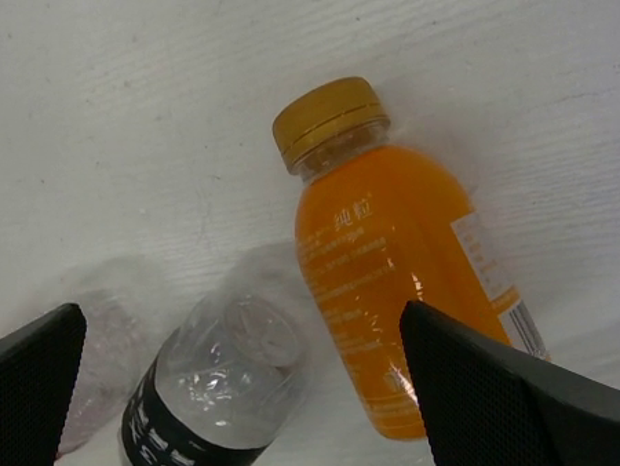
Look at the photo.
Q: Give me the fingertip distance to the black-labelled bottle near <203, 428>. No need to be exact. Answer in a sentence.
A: The black-labelled bottle near <203, 428> lies roughly 8 cm from the fingertips.
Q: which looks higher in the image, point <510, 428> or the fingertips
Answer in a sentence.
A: The fingertips are higher in the image.
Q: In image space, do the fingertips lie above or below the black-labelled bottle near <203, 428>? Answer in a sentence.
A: In the image, the fingertips are above the black-labelled bottle near <203, 428>.
